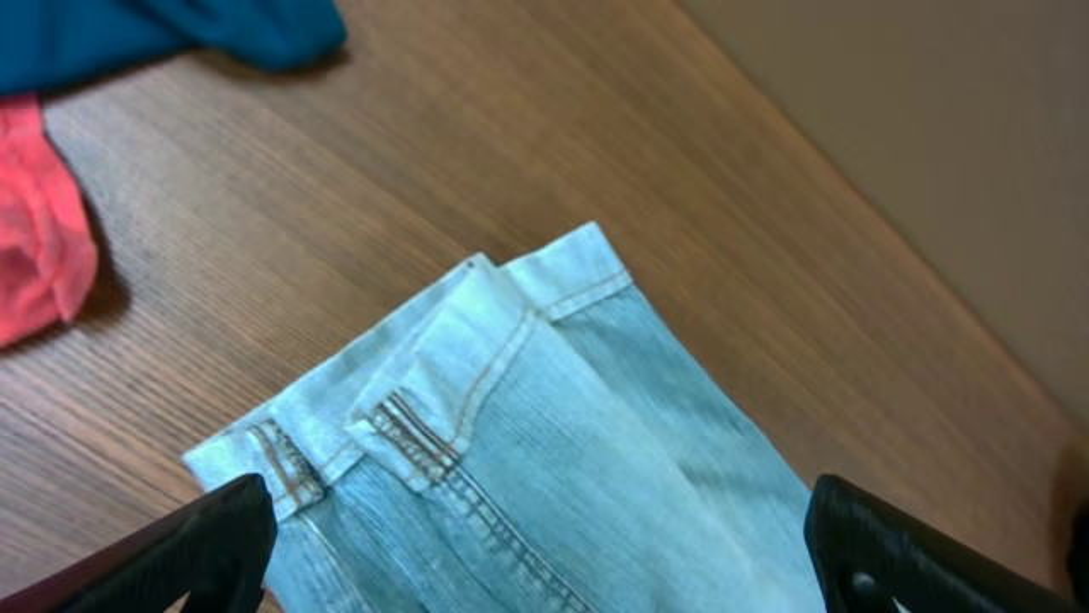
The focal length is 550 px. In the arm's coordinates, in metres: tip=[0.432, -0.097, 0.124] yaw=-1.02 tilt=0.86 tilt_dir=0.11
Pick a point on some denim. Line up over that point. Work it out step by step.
Denim: pixel (513, 462)
Spot straight below the gripper: (406, 490)
Offset right in the image: about 0.038 m
Offset up in the image: about 0.010 m
Image right, in the arm's axes = (cos(yaw), sin(yaw)) = (cos(-1.02), sin(-1.02)) = (0.523, -0.852)
Image up, in the arm's axes = (-sin(yaw), cos(yaw)) = (0.852, 0.523)
Move = offset right * image right + offset up * image up = 0.038 * (0.523, -0.852) + 0.010 * (0.852, 0.523) = (0.028, -0.027) m
New position = tip + move = (0.432, -0.097) + (0.028, -0.027) = (0.460, -0.124) m
Length of the move = sqrt(0.028^2 + (-0.027)^2) = 0.039 m
Lined up before moving (within 0.02 m)? 0.039 >= 0.02, so no
